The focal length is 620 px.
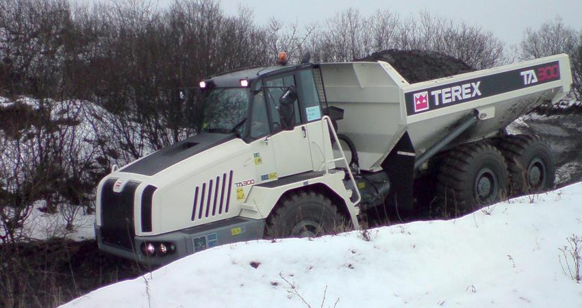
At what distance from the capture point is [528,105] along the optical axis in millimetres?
9867

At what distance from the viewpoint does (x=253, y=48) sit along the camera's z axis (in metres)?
12.9

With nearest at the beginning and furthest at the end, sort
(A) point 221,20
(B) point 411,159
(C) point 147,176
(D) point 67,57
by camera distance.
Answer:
(C) point 147,176, (B) point 411,159, (D) point 67,57, (A) point 221,20

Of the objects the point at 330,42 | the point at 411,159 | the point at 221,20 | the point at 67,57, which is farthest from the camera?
the point at 330,42

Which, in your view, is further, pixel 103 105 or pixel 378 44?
pixel 378 44

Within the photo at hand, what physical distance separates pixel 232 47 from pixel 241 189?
5.63m

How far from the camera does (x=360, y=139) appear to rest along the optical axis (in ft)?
29.0

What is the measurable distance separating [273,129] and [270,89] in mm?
472

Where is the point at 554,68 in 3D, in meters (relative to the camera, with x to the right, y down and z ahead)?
(4.18, -1.36, 9.89)

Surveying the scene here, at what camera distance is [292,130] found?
24.4ft

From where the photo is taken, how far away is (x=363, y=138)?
8.80 m

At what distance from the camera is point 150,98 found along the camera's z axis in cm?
1122

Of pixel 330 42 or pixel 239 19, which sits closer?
pixel 239 19

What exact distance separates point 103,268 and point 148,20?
6.02m

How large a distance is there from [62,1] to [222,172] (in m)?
11.1

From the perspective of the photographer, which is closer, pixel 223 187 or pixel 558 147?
pixel 223 187

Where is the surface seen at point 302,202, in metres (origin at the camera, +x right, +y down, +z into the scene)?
(0.13, 0.56, 7.30)

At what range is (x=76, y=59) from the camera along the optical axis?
1059cm

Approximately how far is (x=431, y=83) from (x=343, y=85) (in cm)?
124

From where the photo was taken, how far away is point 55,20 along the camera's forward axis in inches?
449

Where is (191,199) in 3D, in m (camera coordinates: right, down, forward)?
(-1.08, 0.49, 6.77)

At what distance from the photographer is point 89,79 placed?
34.5 feet

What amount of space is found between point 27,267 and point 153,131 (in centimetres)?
397
